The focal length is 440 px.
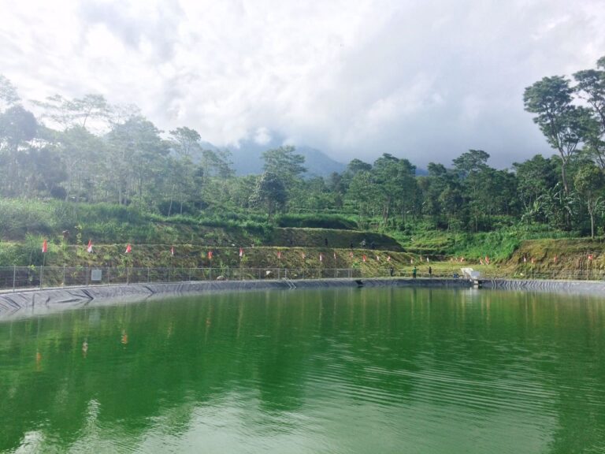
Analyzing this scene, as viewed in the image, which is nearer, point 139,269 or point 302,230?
point 139,269

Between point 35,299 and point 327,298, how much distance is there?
2127 cm

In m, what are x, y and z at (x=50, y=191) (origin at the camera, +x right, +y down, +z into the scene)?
(-36.13, -5.02, 63.19)

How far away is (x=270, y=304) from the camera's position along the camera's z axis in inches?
1235

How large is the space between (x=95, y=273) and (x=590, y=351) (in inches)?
1318

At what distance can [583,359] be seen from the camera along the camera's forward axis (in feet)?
46.8

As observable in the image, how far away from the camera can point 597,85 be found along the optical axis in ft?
223

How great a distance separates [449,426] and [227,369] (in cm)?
673

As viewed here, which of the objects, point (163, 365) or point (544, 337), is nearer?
point (163, 365)

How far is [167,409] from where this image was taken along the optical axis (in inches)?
372

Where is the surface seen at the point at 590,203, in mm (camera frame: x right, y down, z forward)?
(39615, -3197, 60750)

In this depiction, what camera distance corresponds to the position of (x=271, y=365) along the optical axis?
13.4 metres

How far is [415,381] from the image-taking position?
1165 centimetres

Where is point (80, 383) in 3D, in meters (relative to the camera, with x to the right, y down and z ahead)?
(-5.66, 3.99, 11.27)

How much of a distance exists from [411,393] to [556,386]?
3958 mm

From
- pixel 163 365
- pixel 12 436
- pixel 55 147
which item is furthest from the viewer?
pixel 55 147

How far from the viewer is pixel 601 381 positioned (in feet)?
38.7

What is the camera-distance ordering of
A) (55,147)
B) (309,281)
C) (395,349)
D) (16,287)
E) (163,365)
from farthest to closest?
(55,147), (309,281), (16,287), (395,349), (163,365)

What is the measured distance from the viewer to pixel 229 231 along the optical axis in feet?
203

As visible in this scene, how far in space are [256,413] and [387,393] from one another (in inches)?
129

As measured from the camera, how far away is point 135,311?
2598cm

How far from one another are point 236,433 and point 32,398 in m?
5.20

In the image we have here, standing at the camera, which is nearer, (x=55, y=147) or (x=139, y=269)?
(x=139, y=269)
